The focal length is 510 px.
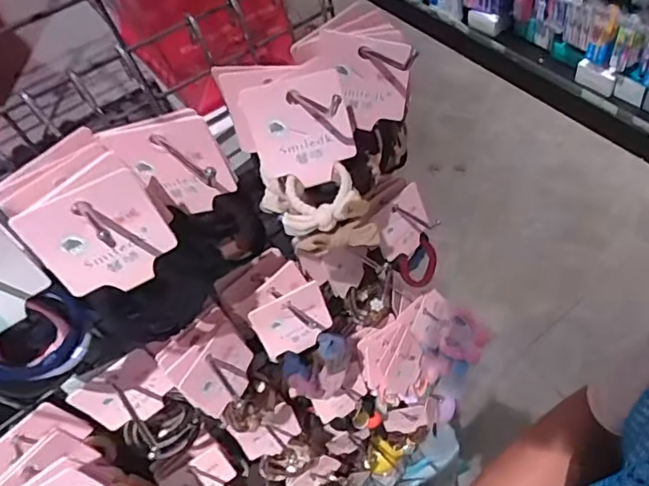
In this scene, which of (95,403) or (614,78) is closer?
(95,403)

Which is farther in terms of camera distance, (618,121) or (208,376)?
(618,121)

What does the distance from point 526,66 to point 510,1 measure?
30.2 cm

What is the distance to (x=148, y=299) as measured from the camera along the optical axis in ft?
1.016

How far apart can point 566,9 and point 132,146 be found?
221.7cm

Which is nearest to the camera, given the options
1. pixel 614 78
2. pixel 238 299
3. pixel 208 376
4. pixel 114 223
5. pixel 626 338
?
pixel 114 223

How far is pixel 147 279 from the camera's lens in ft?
0.966

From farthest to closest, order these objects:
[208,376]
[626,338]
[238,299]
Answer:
1. [626,338]
2. [238,299]
3. [208,376]

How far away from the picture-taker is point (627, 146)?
1968mm

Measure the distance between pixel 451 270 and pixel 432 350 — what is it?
4.673 ft

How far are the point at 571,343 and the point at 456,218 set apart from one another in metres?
0.776

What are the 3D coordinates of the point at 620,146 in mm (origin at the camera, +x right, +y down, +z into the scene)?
(1263, -417, 2018)

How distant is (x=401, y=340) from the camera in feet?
1.684

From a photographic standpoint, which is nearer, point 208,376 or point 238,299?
point 208,376

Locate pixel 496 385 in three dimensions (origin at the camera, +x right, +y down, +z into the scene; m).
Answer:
(0.527, 0.435, 1.486)

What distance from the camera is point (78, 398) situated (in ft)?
1.256

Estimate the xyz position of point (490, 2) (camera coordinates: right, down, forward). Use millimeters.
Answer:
(785, -1128, 2341)

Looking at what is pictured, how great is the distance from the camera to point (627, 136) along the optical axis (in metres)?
1.950

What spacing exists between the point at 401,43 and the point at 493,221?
1.879m

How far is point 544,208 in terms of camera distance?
203.2 cm

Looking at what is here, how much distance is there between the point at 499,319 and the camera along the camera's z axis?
176.0cm

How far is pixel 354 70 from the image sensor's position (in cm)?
31.9

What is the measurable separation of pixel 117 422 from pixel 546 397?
55.27 inches
